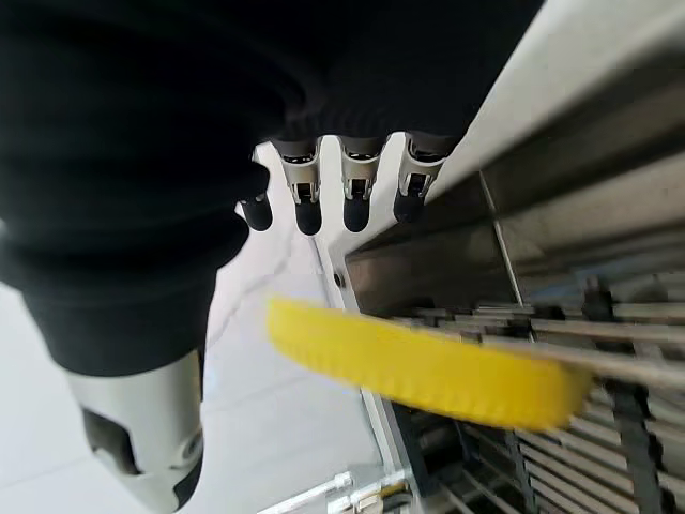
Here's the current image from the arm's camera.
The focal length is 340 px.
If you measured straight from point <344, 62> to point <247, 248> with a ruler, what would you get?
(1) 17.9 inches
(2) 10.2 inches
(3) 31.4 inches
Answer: (1) 17.9 inches
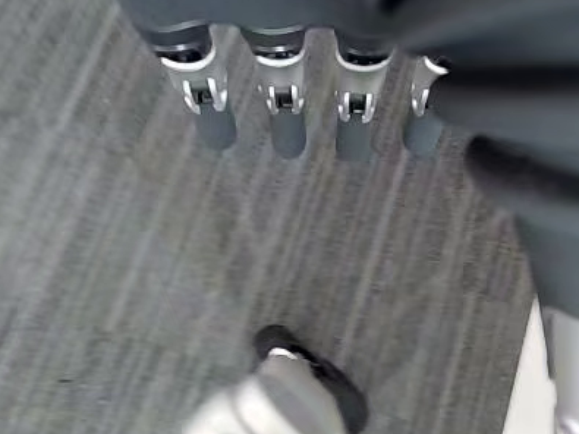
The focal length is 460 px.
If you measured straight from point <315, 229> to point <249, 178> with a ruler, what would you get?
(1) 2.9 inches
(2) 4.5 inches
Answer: (2) 4.5 inches
